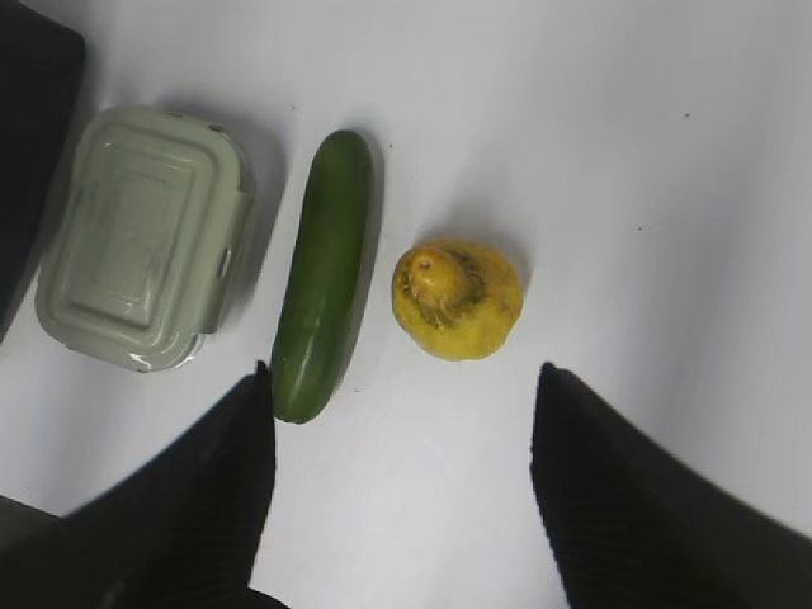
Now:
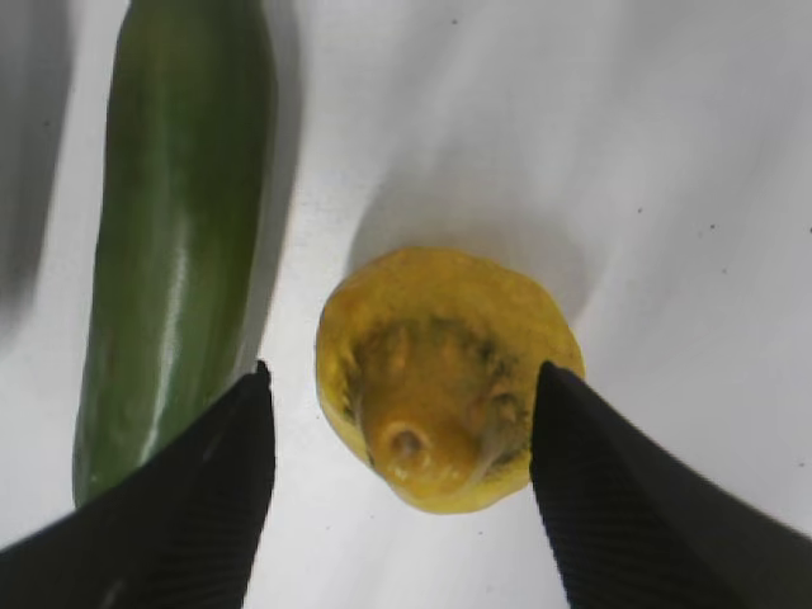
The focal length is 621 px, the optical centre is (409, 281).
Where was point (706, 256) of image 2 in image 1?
[584, 256]
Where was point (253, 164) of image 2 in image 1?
[369, 216]
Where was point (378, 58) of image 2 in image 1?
[422, 181]
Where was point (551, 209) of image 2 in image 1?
[506, 240]
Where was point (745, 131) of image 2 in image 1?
[588, 196]
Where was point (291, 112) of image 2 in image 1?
[384, 206]
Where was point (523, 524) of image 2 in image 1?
[516, 428]
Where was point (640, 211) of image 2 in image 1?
[548, 237]
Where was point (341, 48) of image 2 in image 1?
[406, 178]
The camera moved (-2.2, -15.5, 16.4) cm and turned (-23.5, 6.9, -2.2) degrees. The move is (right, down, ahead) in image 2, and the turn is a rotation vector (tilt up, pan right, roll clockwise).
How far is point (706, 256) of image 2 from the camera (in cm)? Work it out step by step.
In image 1: (584, 256)
Lens distortion: small
Without the rotation = (584, 256) rotated by (23.5, -6.9, 2.2) degrees = (525, -9)
Parallax in y = -9 - 256 = -265 px
Pixels from centre = -9 - 281 = -290 px
Depth = (focal length * move down - pixels from centre * move ahead) / parallax = (621 * (-15.5) - (-290) * 16.4) / (-265) = (-9625.5 - (-4756)) / (-265) = -4869.5 / (-265) = 18.4 cm
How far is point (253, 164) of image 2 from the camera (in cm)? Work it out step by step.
In image 1: (369, 216)
Lens distortion: small
Without the rotation = (369, 216) rotated by (23.5, -6.9, 2.2) degrees = (289, -77)
Parallax in y = -77 - 164 = -241 px
Pixels from centre = -77 - 281 = -358 px
Depth = (focal length * move down - pixels from centre * move ahead) / parallax = (621 * (-15.5) - (-358) * 16.4) / (-241) = (-9625.5 - (-5871.2)) / (-241) = -3754.3 / (-241) = 15.6 cm
